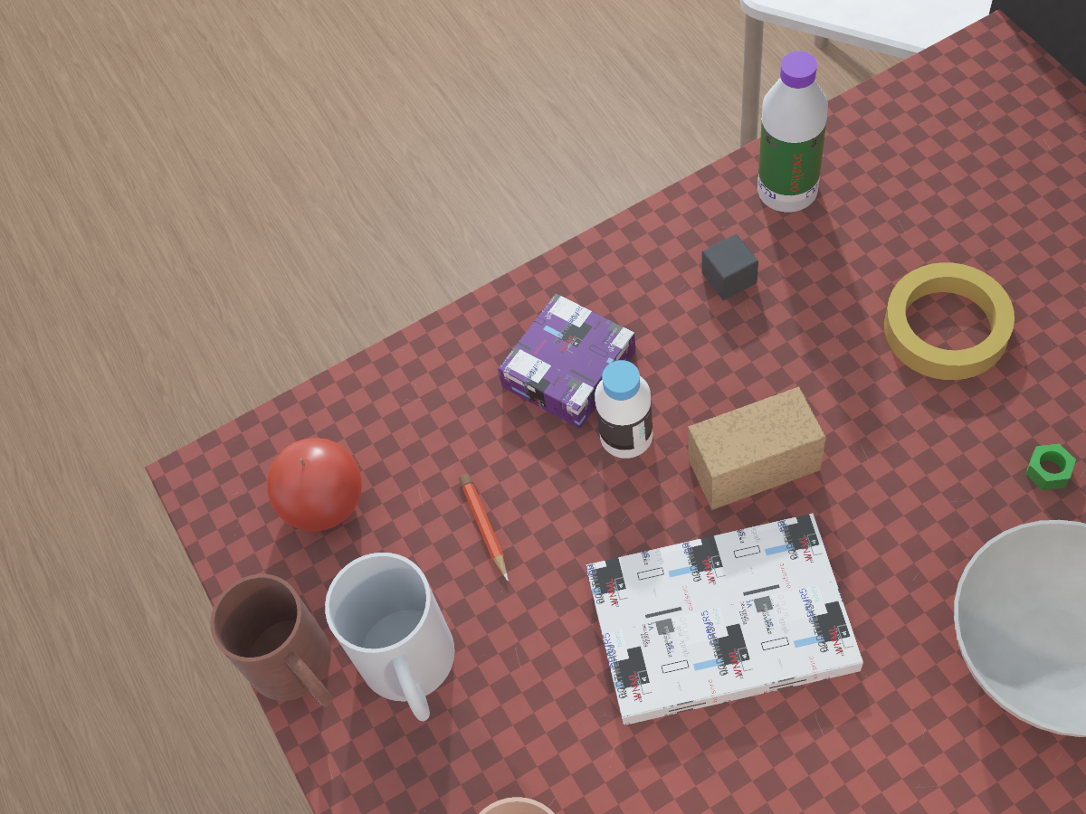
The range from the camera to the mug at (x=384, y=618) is 43.6 inches.
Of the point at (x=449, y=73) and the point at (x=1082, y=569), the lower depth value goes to the point at (x=1082, y=569).
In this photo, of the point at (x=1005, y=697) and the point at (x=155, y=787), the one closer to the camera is the point at (x=1005, y=697).
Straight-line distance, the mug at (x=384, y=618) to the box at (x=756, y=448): 13.0 inches.
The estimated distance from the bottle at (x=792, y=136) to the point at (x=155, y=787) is 54.0 inches.
